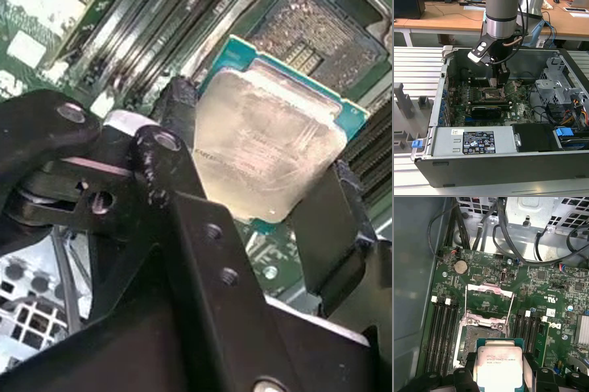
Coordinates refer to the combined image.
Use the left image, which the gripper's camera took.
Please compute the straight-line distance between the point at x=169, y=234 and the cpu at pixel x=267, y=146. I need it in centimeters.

6.6 cm

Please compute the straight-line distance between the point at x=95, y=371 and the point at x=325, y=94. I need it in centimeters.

10.1 cm

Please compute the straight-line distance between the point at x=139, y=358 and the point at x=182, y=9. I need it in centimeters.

17.2 cm

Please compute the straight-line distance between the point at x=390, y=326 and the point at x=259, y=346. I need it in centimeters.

3.4 cm

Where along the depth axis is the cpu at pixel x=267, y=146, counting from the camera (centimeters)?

14.4 cm

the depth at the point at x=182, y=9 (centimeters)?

21.0 cm

